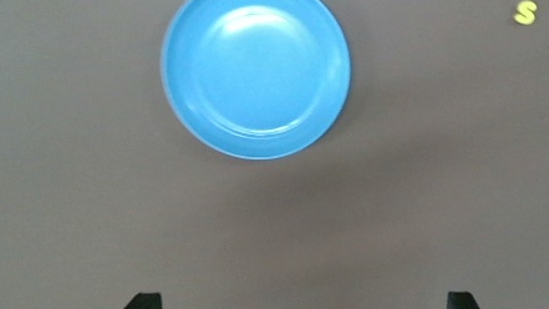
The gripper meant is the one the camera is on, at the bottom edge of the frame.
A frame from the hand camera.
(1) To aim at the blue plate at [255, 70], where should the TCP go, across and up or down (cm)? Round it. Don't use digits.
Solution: Left: eight centimetres, up: eight centimetres.
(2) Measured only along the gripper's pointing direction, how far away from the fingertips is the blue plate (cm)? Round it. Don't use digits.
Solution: Thirty-seven centimetres.
